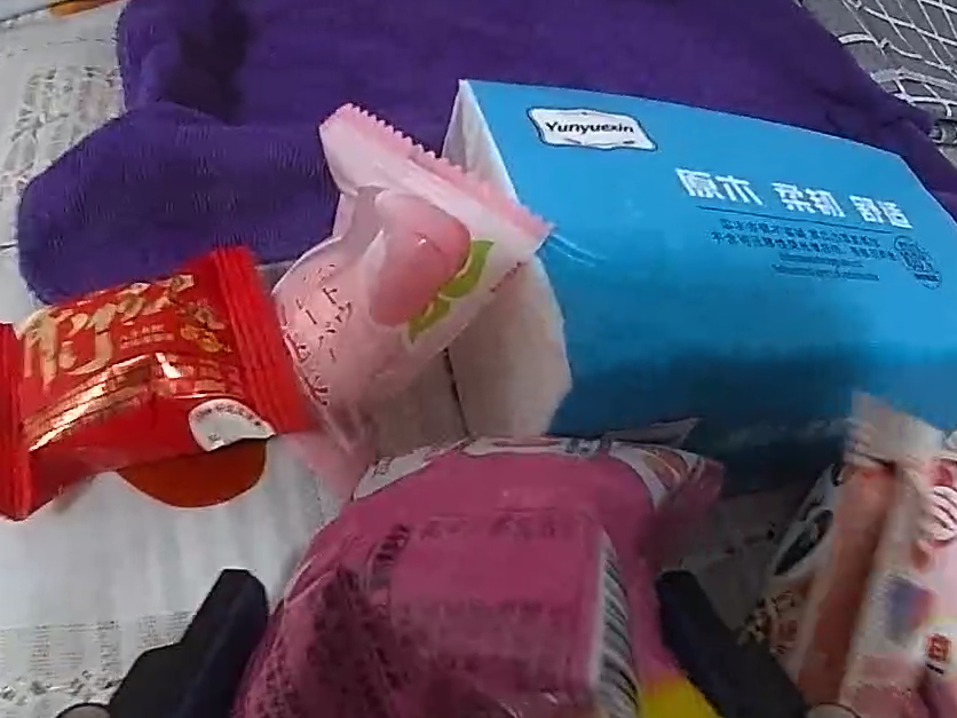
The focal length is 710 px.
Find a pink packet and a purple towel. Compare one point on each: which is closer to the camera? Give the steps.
Pink packet: at (425, 239), depth ≈ 12.7 cm
Purple towel: at (267, 17), depth ≈ 25.9 cm
Compare the depths: 12.7 < 25.9
Closer: pink packet
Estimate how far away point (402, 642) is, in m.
0.077
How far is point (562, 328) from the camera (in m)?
0.116
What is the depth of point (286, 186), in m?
0.168
